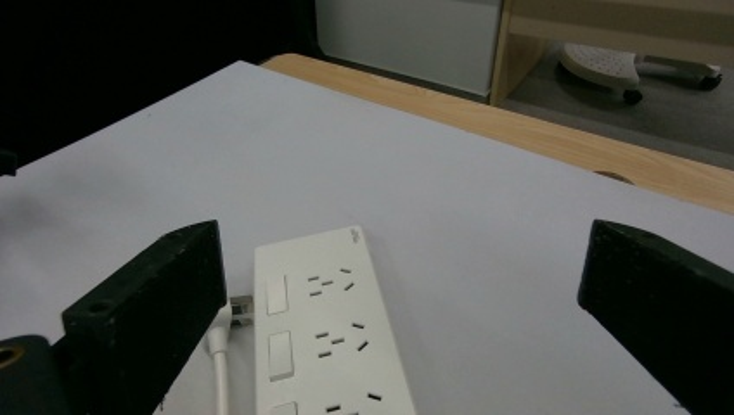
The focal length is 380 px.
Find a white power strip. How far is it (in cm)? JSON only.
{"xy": [328, 367], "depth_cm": 21.8}
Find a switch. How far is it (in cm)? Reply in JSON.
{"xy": [281, 350], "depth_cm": 22.6}
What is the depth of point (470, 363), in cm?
23.7
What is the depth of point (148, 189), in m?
0.388
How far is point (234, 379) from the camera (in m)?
0.241
